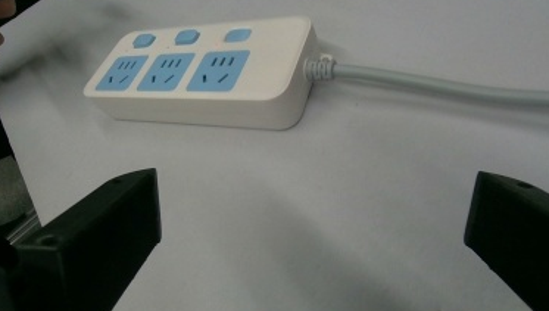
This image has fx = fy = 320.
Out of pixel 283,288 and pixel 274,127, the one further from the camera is pixel 274,127.
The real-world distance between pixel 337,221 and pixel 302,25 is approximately 11.8 centimeters.
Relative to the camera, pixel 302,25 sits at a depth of 19.3 centimeters.
